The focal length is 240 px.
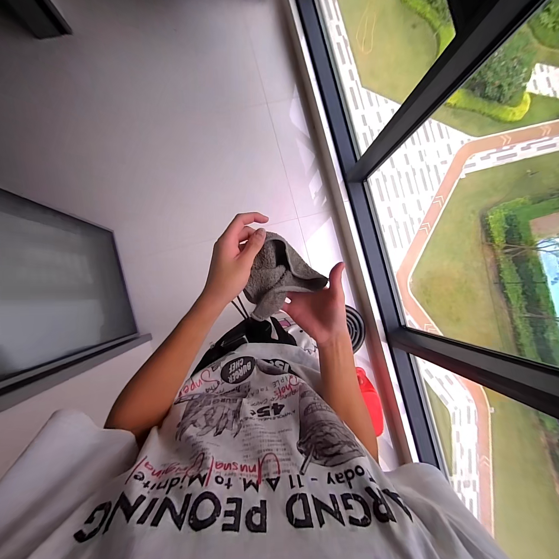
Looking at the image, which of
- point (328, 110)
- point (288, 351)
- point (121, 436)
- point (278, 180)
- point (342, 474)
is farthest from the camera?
point (278, 180)

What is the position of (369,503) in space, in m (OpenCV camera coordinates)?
(0.079, 0.197, 0.209)

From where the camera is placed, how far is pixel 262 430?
0.30m

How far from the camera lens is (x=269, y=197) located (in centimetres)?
172.0

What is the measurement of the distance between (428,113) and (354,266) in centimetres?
88.1

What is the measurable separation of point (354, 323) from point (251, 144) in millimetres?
1404

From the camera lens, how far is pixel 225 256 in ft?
1.10

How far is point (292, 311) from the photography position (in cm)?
43.6

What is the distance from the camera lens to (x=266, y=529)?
0.18 m

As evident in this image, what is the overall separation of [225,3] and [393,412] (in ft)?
10.66

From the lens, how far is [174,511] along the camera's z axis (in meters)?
0.19

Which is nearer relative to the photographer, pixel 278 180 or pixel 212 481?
pixel 212 481

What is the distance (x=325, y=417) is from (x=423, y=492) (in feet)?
0.52

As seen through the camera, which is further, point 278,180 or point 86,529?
point 278,180

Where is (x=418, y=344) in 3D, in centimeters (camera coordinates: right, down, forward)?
(75.6, 35.2, 129.2)

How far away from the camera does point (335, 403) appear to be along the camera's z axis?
1.312 ft

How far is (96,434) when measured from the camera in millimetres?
294

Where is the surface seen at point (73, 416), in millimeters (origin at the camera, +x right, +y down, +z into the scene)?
(-256, 170, 296)

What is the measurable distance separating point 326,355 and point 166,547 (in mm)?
300

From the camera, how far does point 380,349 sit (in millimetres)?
1503

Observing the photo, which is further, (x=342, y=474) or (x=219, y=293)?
(x=219, y=293)

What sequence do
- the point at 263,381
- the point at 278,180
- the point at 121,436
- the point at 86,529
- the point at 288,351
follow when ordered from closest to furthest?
the point at 86,529, the point at 121,436, the point at 263,381, the point at 288,351, the point at 278,180

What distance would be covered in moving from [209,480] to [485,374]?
3.604 feet
